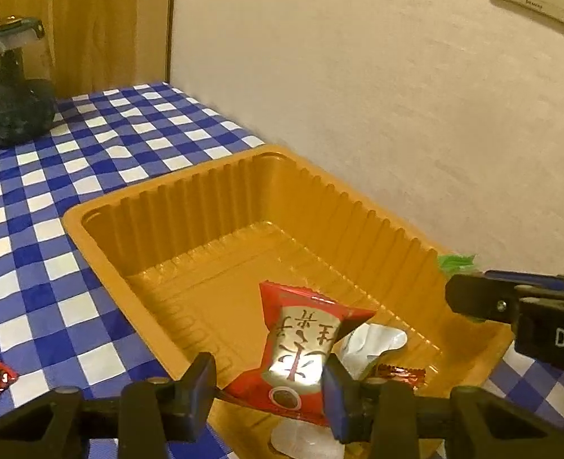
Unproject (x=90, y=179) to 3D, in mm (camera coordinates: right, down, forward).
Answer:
(-209, -57, 426)

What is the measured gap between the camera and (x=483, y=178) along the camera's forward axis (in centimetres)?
32.6

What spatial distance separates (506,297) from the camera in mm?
155

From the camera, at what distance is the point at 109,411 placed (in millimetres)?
85

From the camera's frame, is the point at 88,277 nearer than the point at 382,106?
Yes

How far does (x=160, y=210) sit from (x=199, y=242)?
5.1 centimetres

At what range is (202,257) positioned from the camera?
1.155 ft

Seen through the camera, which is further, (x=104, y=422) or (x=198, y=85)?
(x=198, y=85)

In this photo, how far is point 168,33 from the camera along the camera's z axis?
0.654m

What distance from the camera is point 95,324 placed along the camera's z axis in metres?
0.281

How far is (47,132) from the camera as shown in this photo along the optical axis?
50.8 centimetres

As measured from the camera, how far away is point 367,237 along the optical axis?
13.21 inches

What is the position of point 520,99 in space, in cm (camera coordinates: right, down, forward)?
(18.6, -10.4, 27.8)

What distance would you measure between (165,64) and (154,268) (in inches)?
19.27

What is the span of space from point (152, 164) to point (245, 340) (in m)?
0.267

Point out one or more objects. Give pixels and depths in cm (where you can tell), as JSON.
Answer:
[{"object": "glass jar", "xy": [8, 84]}, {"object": "white wrapper", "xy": [370, 345], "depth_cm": 26.7}, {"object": "small red candy", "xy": [398, 373]}, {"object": "orange tray", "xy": [180, 218], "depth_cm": 33.8}, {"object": "red snack packet", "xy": [297, 348], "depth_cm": 14.3}, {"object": "green candy", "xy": [454, 261]}]

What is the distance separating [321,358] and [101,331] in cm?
20.0

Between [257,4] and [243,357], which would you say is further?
[257,4]
